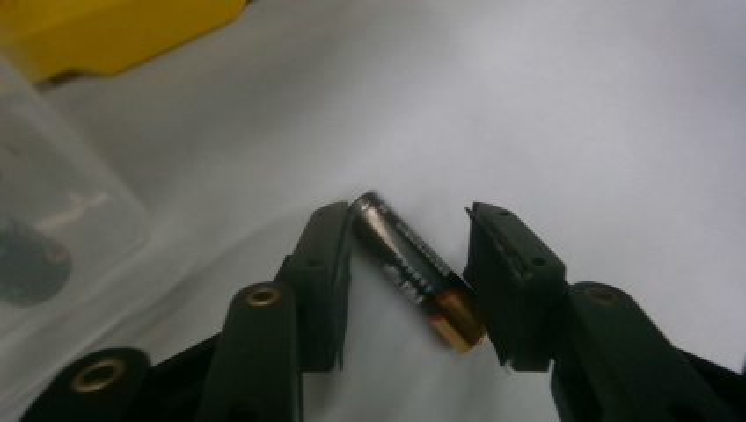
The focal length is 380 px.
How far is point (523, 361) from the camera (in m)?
0.064
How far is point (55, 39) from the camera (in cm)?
10.7
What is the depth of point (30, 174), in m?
0.110
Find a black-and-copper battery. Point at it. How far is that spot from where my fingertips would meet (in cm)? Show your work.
Where the fingertips would meet: at (405, 236), depth ~ 11.4 cm
Black-and-copper battery: at (416, 268), depth ~ 9.7 cm
Forward = object depth - fingertip depth = 9.7 - 11.4 = -1.7 cm
Right of the fingertips ~ 0.1 cm
Down from the fingertips ~ 0.7 cm
Distance = sqrt(forward**2 + right**2 + down**2) = sqrt((-1.7)**2 + 0.1**2 + 0.7**2) = 1.8 cm
